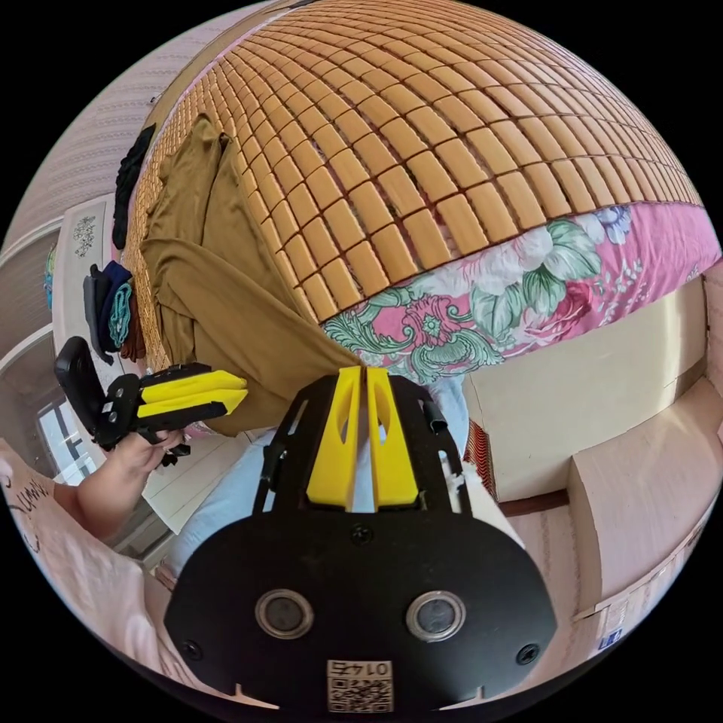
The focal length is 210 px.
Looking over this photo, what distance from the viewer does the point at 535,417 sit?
22.33 inches

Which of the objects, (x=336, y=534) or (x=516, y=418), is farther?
(x=516, y=418)

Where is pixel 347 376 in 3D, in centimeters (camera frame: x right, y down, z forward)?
(-0.8, 0.3, 10.9)

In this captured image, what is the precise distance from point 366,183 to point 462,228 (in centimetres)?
6.9

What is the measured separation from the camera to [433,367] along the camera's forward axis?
15.9cm

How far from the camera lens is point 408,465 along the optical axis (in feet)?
0.218

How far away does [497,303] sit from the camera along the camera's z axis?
0.113 meters

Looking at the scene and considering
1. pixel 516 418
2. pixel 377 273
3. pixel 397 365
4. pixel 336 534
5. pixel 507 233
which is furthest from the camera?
pixel 516 418

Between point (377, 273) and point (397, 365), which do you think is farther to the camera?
point (397, 365)

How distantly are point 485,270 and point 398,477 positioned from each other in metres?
0.122

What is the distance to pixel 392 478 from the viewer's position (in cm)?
6.3

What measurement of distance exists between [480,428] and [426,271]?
0.683m

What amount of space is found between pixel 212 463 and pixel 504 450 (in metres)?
1.711

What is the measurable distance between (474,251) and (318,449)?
0.433ft

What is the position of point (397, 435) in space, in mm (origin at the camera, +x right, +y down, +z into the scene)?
(13, 24, 77)

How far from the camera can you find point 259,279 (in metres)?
0.171

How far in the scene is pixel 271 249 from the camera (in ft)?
0.505

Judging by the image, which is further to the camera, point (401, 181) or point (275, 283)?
point (275, 283)

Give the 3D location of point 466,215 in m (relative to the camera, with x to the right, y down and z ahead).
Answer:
(0.061, -0.090, 0.095)

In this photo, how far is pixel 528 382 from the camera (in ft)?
1.739

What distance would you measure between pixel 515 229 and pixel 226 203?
0.261 m

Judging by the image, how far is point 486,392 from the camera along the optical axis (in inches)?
23.59

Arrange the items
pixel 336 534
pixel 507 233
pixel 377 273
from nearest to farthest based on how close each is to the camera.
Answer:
1. pixel 336 534
2. pixel 507 233
3. pixel 377 273
